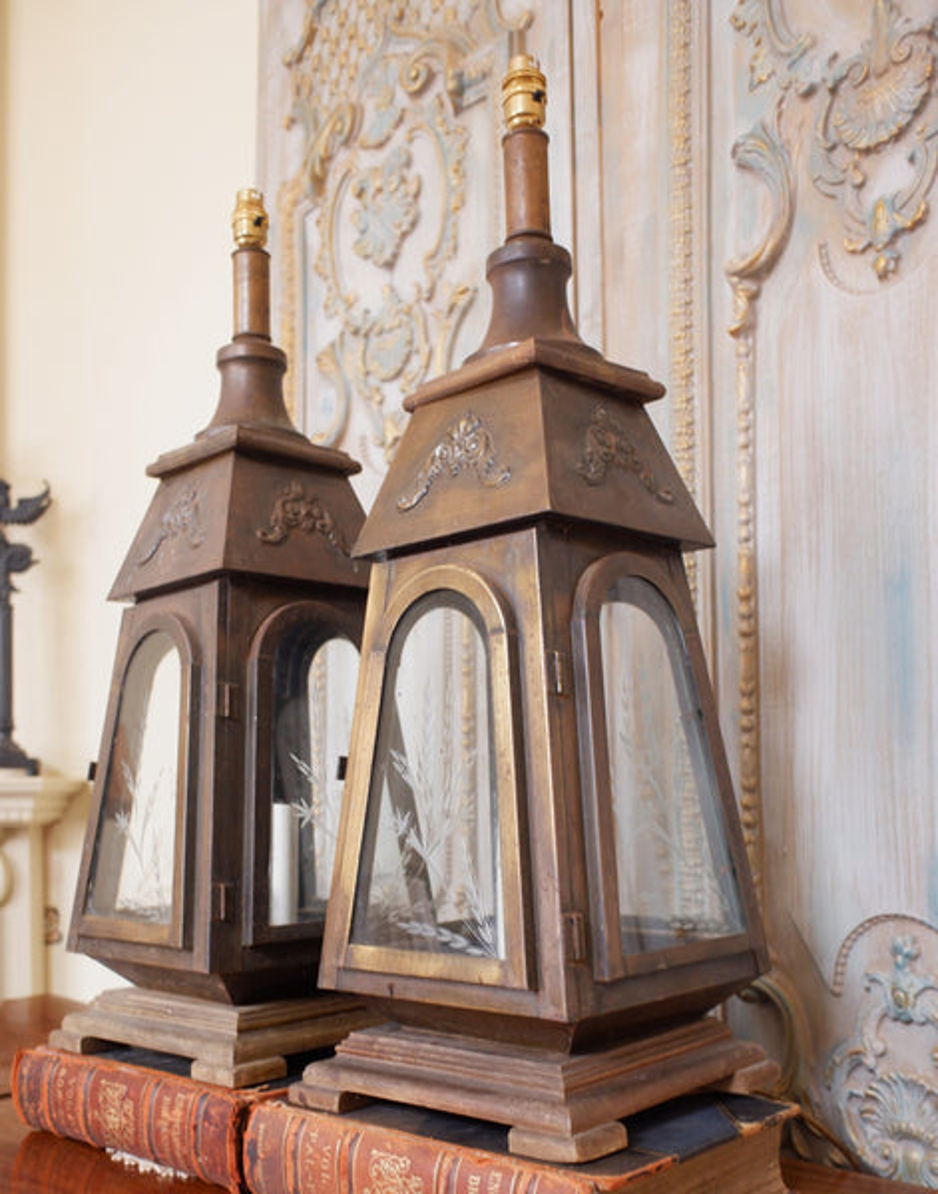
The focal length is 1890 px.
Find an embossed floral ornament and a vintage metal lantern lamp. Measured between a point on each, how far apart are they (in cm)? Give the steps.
Embossed floral ornament: pixel (459, 458), depth ≈ 127.1 cm
Vintage metal lantern lamp: pixel (532, 741), depth ≈ 119.1 cm
Difference across the image ≈ 19.0 cm
Depth difference = 127.1 - 119.1 = 8.0 cm
Distance = sqrt(difference across the image^2 + depth difference^2) = sqrt(19.0^2 + 8.0^2) = 20.6 cm
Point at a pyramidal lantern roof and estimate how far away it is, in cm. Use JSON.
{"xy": [530, 398], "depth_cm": 124.3}
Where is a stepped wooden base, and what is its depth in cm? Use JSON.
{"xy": [528, 1081], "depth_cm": 116.0}
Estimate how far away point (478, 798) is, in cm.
123.2
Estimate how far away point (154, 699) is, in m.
1.493
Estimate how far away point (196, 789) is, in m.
1.415
